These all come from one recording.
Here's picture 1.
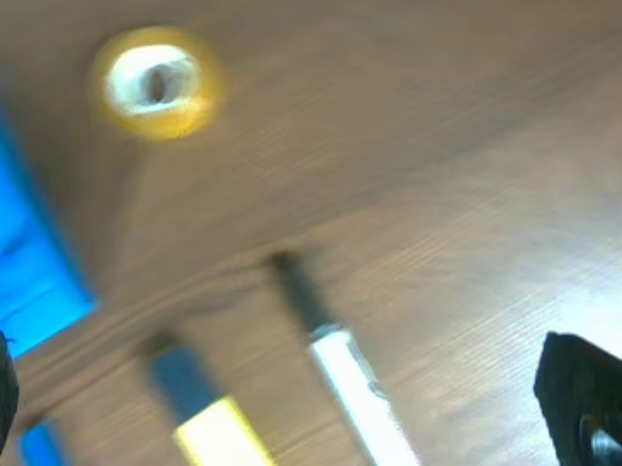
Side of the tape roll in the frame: left.
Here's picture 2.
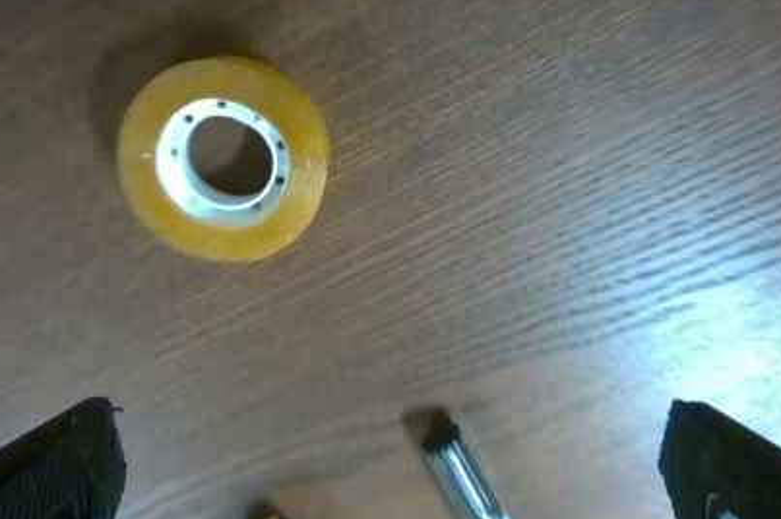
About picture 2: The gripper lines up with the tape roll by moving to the left.
